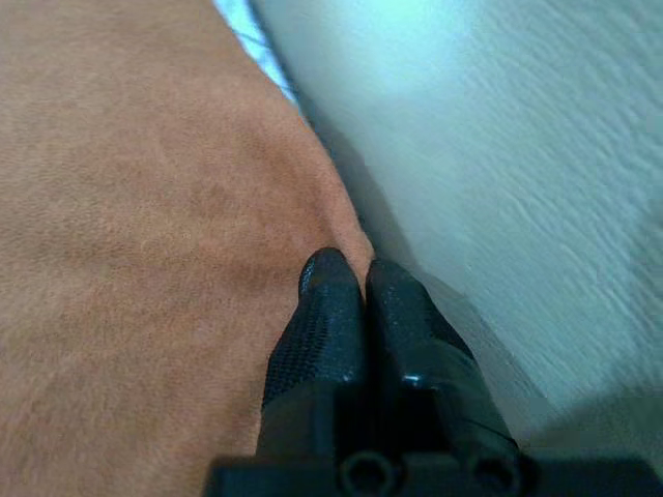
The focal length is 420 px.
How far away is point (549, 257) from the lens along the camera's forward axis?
7.7 centimetres

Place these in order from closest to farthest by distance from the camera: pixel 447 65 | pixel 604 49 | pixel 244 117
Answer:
pixel 604 49, pixel 447 65, pixel 244 117

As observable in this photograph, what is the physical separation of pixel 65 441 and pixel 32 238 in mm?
47

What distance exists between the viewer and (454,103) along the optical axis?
8.7cm

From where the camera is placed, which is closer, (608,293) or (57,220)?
(608,293)

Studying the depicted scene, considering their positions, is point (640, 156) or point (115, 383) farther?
point (115, 383)

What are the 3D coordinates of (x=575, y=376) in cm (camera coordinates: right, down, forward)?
(4.8, 2.6, 8.2)

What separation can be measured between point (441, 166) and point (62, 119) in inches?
4.02

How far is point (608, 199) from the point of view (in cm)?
6.5

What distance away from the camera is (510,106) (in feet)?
0.245

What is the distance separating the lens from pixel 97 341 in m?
0.091

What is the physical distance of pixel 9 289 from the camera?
9.3 centimetres

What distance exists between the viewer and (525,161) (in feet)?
0.247

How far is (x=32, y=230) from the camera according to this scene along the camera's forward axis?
99 millimetres

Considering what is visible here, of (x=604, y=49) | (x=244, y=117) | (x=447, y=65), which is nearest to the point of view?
(x=604, y=49)

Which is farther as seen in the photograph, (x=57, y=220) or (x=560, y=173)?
(x=57, y=220)

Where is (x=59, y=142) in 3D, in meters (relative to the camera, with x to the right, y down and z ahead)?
(-0.072, -0.027, 0.111)

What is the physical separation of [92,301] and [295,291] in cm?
4.6

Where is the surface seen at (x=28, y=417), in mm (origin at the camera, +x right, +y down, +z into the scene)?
(-58, 33, 80)

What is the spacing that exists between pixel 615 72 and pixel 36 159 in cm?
12.6

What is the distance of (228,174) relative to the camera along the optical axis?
11.4 centimetres

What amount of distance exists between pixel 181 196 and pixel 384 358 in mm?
71

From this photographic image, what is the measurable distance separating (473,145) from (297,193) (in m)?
0.046
